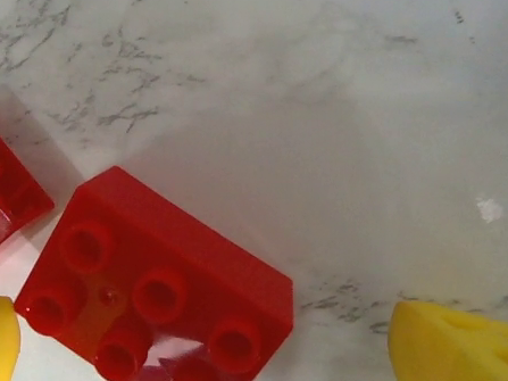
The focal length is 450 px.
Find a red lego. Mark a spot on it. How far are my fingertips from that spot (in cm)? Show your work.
Where the fingertips would meet: pixel (204, 323), depth ≈ 9.3 cm
Red lego: pixel (177, 316), depth ≈ 8.4 cm
Ahead = object depth − fingertip depth = 8.4 − 9.3 = -0.9 cm
Right of the fingertips ≈ -0.5 cm
Down from the fingertips ≈ -0.5 cm
Straight-line distance = √(ahead² + right² + down²) = √((-0.9)² + (-0.5)² + (-0.5)²) = 1.1 cm
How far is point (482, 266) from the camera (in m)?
0.091
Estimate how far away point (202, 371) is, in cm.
8.5
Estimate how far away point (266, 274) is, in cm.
9.4
